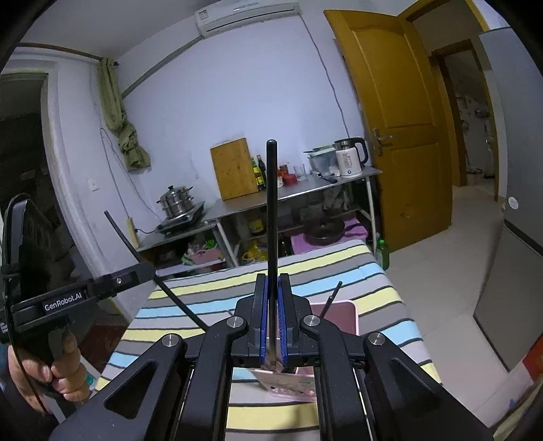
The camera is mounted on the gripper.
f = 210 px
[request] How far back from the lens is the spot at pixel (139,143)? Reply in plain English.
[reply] The spot at pixel (139,143) has a depth from the camera of 1500 millimetres.
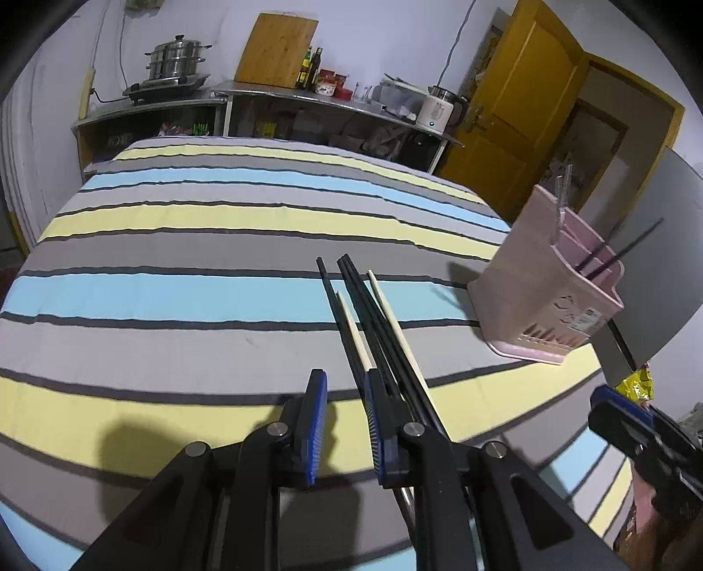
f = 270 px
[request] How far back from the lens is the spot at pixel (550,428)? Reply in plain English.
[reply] The spot at pixel (550,428) has a depth from the camera of 184 millimetres.
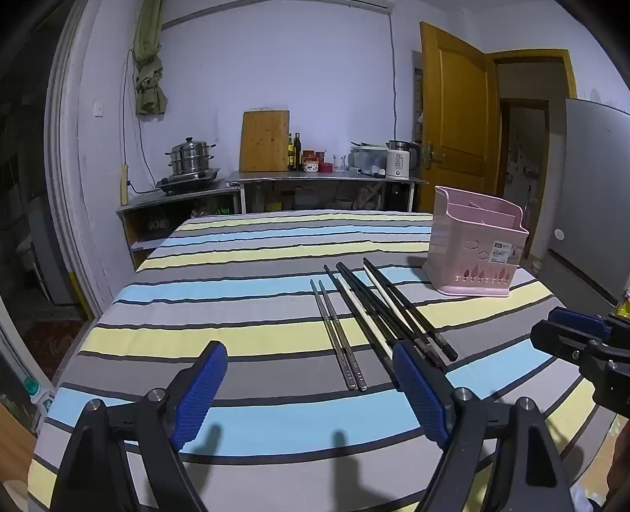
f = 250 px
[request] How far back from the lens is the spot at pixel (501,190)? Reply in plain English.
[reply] The spot at pixel (501,190) has a depth from the camera of 2647 millimetres.
